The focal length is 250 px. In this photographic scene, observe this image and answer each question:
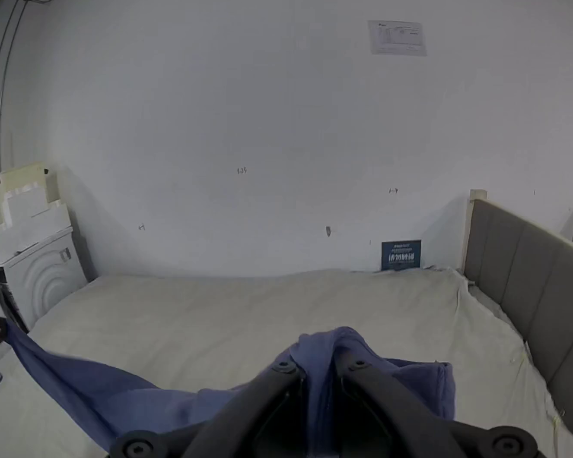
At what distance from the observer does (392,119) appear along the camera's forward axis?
0.830 metres

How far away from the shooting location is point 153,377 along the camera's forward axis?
54.2 cm

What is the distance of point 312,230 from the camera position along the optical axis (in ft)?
3.361

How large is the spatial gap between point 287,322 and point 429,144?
0.848m

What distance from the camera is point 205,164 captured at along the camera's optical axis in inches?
40.77

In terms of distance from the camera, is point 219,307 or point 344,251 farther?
point 344,251

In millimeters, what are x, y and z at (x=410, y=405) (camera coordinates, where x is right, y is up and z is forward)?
(34, -52, 52)

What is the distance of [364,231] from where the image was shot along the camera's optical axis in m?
0.982

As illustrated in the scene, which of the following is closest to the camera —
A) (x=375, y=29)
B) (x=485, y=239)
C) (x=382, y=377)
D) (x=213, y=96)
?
(x=382, y=377)

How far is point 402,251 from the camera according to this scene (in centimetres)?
97.0

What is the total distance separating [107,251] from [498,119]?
2.228 metres

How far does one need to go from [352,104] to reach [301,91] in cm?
20.2

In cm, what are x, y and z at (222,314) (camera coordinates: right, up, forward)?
(-23.1, -29.6, 81.8)

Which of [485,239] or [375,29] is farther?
[375,29]

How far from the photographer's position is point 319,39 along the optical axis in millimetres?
786

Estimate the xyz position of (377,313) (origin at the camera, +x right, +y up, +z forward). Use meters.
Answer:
(0.276, -0.263, 0.693)

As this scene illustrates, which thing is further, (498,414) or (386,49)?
(386,49)

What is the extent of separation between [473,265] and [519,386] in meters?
0.535

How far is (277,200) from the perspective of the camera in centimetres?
101.9

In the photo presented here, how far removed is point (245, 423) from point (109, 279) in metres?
1.578

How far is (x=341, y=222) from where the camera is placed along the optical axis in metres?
0.992

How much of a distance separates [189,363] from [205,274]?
0.636m

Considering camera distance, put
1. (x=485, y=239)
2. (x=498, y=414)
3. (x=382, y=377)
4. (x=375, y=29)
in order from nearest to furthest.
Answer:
1. (x=382, y=377)
2. (x=498, y=414)
3. (x=485, y=239)
4. (x=375, y=29)
